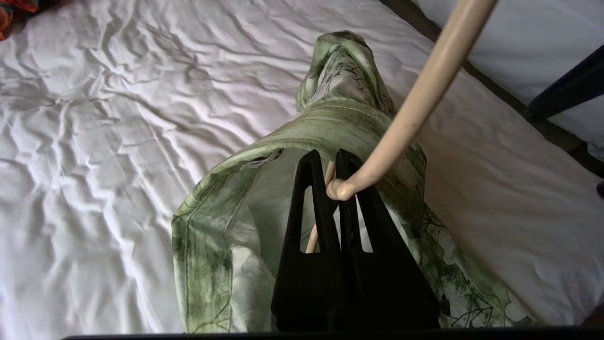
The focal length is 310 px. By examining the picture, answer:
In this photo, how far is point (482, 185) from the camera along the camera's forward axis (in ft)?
1.468

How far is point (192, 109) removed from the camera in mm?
506

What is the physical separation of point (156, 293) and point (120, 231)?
0.102m

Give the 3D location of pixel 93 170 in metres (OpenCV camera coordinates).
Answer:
(-0.301, -0.009, 0.439)

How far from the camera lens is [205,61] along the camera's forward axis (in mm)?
567

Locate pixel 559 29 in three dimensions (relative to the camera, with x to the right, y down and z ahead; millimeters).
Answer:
(715, -410, 829)

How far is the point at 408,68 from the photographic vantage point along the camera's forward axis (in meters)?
0.573

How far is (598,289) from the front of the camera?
0.390 metres

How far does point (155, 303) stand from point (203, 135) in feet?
0.812

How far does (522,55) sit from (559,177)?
2.228 feet

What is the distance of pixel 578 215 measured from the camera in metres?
0.425

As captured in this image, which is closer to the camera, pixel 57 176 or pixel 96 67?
pixel 57 176

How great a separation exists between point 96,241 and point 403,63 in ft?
1.902

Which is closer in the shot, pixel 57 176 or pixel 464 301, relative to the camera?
pixel 464 301

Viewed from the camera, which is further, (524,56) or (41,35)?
(524,56)

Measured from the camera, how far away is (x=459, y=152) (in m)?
0.477

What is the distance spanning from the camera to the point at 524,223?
41.7 centimetres

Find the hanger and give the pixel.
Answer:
(415, 98)
